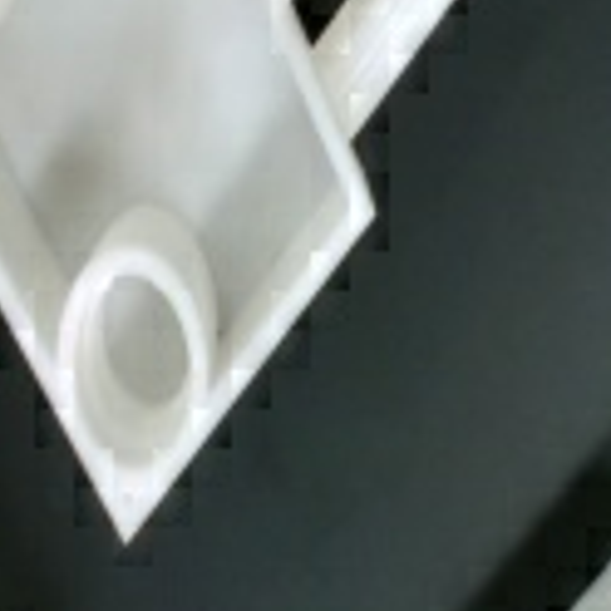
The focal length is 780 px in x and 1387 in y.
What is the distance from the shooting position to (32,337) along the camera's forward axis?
172 millimetres

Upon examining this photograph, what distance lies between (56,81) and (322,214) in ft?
0.217

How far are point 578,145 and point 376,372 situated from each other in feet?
0.196

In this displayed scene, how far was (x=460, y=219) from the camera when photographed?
197mm

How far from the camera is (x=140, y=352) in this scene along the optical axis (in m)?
0.199

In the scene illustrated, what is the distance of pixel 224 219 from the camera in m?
0.194

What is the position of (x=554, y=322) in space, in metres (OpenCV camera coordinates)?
(0.065, 0.003, 0.201)

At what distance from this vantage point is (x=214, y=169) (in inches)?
7.57

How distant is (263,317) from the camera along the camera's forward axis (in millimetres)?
175

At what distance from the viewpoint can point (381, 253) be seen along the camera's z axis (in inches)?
7.80

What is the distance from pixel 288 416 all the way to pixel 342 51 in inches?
2.28

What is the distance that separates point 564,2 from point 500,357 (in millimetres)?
52

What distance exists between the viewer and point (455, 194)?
19.6 cm

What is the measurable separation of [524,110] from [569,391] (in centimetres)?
4.4

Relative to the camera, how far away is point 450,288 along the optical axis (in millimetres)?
200

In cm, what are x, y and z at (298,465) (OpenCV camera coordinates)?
(-0.2, 2.4, 20.6)

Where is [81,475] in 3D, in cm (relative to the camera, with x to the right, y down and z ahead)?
(-5.9, 2.5, 20.5)
